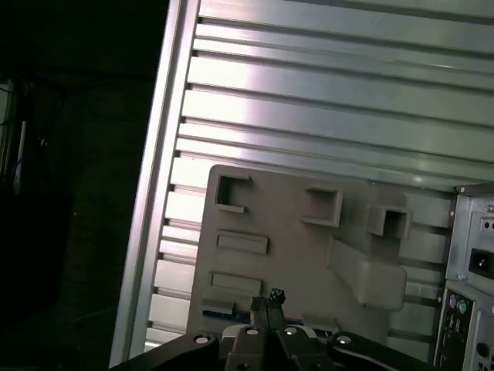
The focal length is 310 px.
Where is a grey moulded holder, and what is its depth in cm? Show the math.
Location: (387, 220)
Edges: (367, 219), (411, 224)
Span in pixels = √((411 - 367)² + (224 - 219)²) = 44 px
Physical span ≈ 4.2 cm
Distance from the camera = focal length × physical span / span in pixels = 310 × 4.2 / 44 = 29.6 cm
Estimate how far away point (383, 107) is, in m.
0.340
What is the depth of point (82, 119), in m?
1.187
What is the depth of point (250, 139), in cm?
35.0
